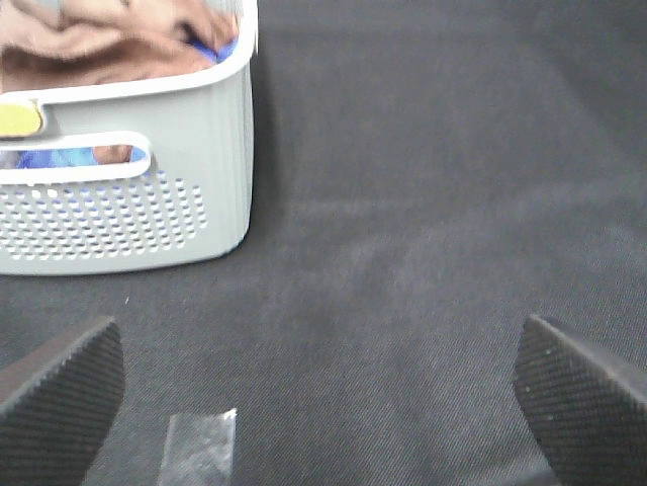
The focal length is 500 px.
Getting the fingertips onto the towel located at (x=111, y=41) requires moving 178mm to the left, 63mm up and 368mm forward.
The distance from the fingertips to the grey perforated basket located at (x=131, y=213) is 274mm.
